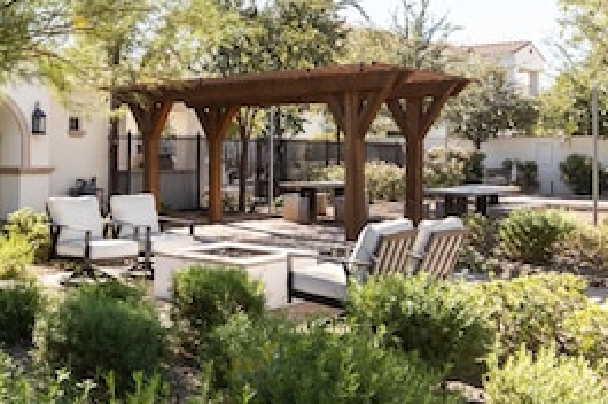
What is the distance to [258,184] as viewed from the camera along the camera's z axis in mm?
21602

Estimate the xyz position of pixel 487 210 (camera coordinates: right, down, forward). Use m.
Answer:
(3.58, 0.12, 17.18)

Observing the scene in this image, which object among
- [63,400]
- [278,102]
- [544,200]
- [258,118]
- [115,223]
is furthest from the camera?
[544,200]

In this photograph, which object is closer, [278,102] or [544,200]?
[278,102]

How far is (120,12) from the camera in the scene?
584 cm

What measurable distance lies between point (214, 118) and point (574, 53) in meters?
6.33

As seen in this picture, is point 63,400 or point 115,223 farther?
point 115,223

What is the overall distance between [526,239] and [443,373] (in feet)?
22.7

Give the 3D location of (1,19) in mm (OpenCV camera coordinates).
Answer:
(-2193, -1328, 5433)

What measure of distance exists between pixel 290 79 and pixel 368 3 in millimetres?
13824

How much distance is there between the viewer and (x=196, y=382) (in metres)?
5.15

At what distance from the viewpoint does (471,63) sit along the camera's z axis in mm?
29698

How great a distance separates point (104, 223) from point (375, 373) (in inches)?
305

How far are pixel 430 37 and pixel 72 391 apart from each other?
2546 centimetres

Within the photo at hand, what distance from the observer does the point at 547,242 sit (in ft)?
37.6

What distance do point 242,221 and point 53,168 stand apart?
4.03 metres

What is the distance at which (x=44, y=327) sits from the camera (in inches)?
191

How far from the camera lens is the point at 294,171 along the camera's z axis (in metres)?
23.6

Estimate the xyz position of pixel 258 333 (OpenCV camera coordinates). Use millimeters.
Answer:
(-253, 677, 4181)

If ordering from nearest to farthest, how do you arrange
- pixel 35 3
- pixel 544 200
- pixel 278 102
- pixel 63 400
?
pixel 63 400 < pixel 35 3 < pixel 278 102 < pixel 544 200

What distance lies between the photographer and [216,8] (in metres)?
6.31

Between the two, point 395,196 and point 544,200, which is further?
point 544,200

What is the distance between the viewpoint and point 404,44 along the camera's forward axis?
26.8m
